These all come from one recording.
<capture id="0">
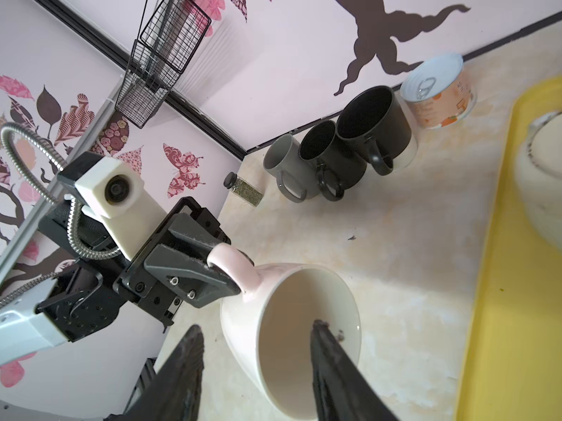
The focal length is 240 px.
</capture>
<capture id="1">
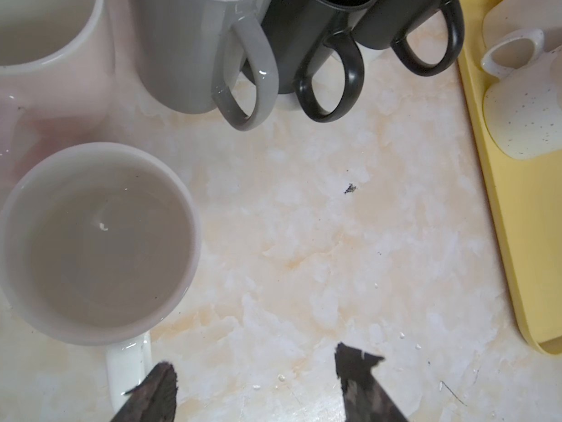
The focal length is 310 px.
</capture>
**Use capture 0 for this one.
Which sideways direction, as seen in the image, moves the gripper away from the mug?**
left

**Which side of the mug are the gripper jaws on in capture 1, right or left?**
right

